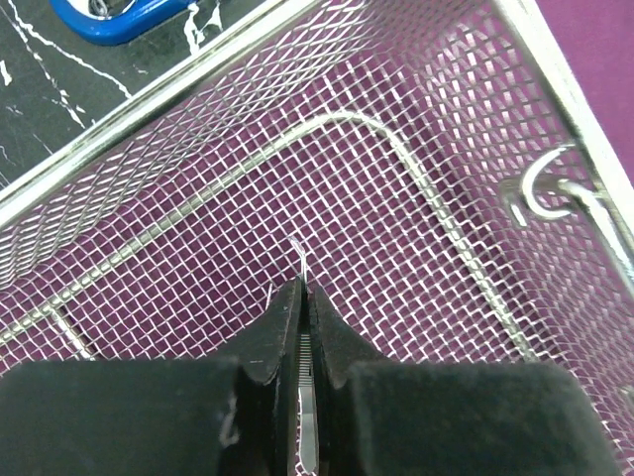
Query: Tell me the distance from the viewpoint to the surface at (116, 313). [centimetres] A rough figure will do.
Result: That's 16 cm.
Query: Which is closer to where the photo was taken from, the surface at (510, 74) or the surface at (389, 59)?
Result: The closer one is the surface at (510, 74).
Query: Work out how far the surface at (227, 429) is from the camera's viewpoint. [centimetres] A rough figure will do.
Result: About 3 cm.
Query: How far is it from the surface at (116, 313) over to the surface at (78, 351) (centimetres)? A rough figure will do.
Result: I get 2 cm.
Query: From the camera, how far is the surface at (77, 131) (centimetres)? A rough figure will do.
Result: Depth: 15 cm.
